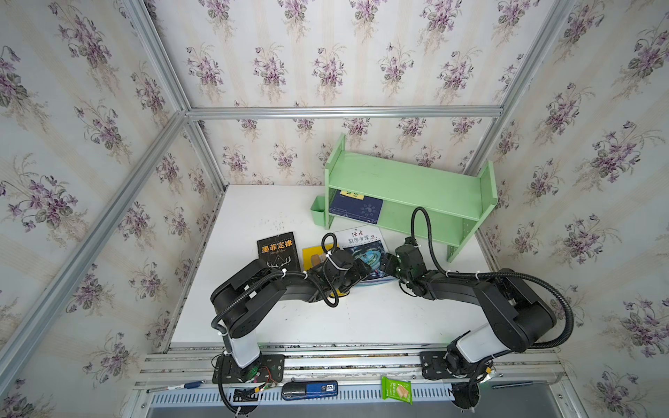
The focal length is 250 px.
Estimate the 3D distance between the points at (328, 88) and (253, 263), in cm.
74.0
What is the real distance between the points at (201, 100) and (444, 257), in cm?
112.9
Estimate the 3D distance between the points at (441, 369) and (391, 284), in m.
0.286
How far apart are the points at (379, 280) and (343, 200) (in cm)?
32.3
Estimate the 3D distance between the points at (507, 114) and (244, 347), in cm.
117.1
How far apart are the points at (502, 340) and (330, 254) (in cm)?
42.8
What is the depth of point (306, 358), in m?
0.770
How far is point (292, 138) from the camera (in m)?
1.112
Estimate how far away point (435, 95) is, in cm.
98.4
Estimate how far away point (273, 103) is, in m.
1.011
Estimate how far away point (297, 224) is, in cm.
109.5
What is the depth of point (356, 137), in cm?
112.2
